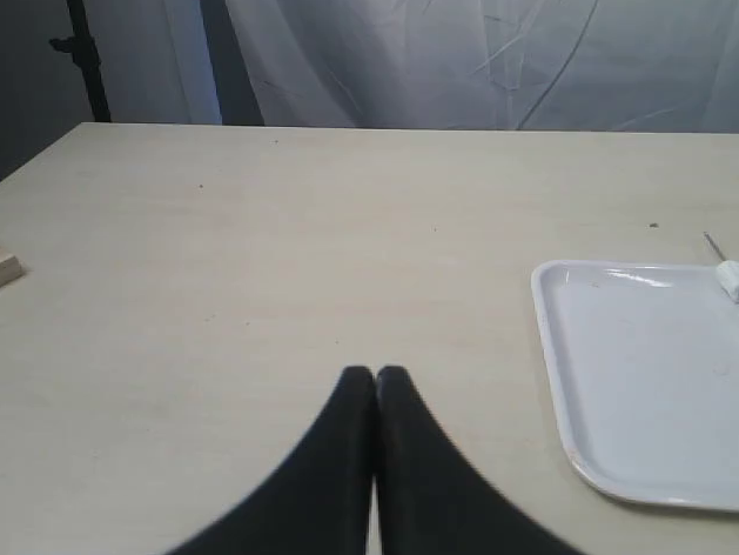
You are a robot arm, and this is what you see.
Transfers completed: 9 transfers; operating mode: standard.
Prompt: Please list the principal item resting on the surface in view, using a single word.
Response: Tray

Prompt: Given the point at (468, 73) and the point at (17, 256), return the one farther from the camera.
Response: point at (468, 73)

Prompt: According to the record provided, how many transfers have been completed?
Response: 9 transfers

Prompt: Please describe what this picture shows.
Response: The picture shows a pale tabletop with a white tray on the right, part of a pale block at the left edge, dark gripper fingers at the bottom, and a light grey sheet in the background.

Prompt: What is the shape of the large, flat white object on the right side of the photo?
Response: It appears to be a rectangle with rounded corners.

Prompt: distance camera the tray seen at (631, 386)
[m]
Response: 0.338

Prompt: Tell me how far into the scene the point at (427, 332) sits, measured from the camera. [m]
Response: 0.382

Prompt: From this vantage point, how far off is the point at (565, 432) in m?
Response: 0.307

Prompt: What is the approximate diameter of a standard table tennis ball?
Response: About 40 millimetres

